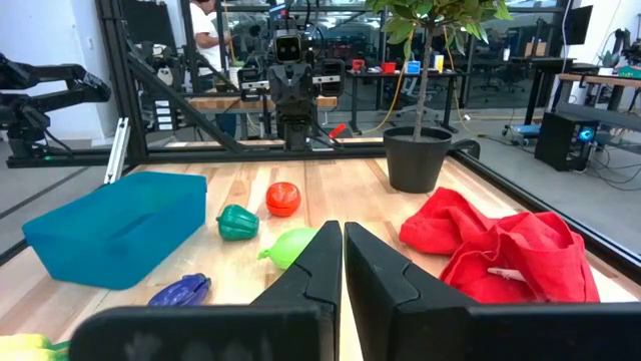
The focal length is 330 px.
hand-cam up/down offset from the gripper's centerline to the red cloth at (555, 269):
119 millimeters down
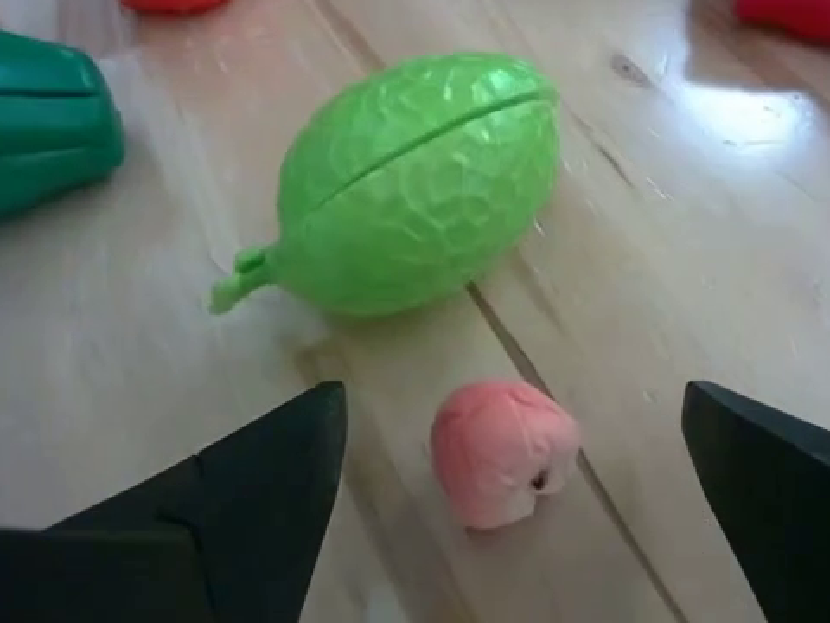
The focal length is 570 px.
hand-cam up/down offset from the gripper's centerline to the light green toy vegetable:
44 millimeters up
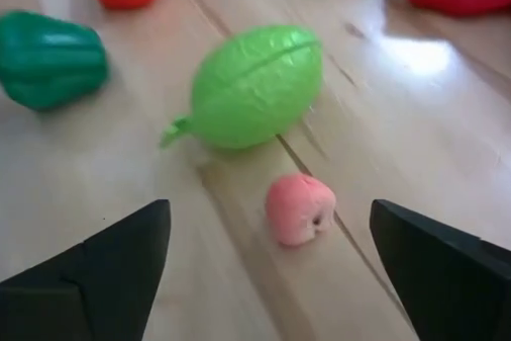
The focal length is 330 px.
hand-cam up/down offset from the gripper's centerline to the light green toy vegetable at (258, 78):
39 millimeters up
